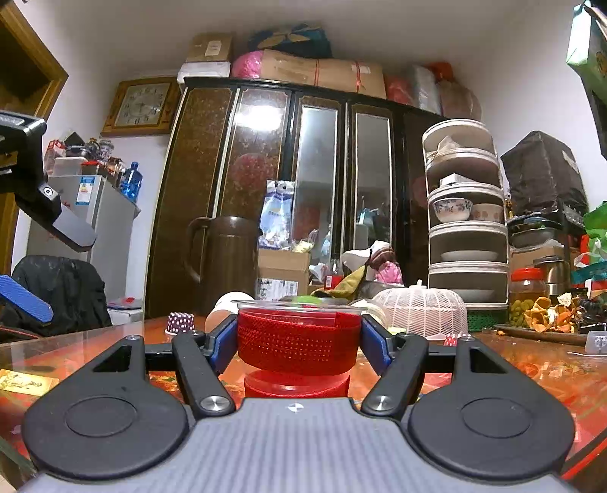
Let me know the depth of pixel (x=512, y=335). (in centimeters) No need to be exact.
45 cm
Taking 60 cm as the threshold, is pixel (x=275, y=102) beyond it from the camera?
yep
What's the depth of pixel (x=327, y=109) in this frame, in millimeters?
1462 mm
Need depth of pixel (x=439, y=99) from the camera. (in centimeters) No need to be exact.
156 cm
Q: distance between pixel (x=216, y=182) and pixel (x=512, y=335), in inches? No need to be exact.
52 in
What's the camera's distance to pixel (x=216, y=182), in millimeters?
1319 mm
